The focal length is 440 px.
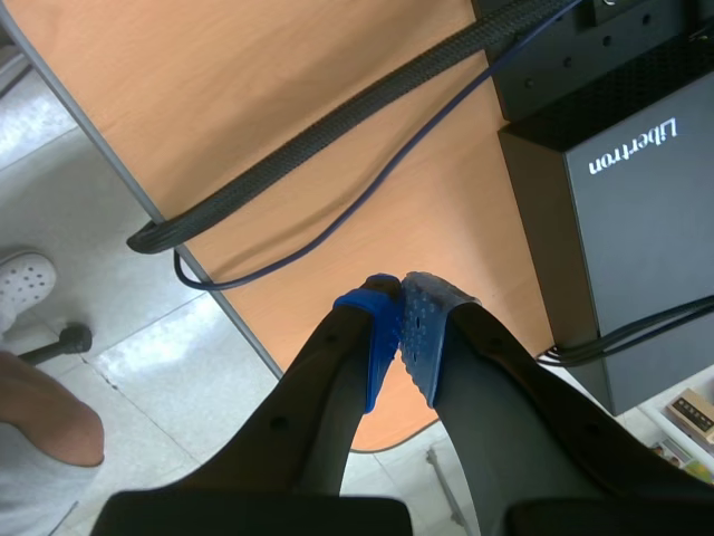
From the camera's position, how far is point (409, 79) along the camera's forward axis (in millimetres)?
251

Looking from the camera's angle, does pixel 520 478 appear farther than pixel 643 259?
No

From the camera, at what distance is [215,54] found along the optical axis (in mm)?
247

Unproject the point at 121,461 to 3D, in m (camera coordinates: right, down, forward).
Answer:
(-0.633, 0.489, 1.147)

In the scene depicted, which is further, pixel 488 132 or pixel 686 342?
pixel 686 342

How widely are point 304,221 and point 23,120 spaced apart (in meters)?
0.80

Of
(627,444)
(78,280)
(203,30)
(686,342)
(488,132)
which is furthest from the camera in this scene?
(78,280)

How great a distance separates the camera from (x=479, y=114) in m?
0.30

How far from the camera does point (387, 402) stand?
1.295 ft

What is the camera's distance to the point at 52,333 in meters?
0.96

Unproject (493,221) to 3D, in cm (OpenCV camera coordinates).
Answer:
(10.3, -4.3, 33.9)

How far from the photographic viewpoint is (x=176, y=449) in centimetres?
117.4

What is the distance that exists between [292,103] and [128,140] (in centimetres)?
9.9

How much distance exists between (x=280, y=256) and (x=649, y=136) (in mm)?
241

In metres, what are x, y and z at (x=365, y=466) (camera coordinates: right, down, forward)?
(0.015, 0.623, 1.439)

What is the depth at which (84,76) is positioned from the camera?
23.8cm

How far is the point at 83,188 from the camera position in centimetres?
85.9

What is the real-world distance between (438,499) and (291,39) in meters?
1.70

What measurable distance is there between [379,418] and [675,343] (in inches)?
9.90

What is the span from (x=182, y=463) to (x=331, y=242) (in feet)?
3.75

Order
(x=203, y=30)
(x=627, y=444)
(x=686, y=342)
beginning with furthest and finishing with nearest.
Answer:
(x=686, y=342), (x=203, y=30), (x=627, y=444)

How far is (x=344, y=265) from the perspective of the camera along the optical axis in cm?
32.5

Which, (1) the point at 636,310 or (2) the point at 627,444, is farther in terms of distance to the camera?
(1) the point at 636,310
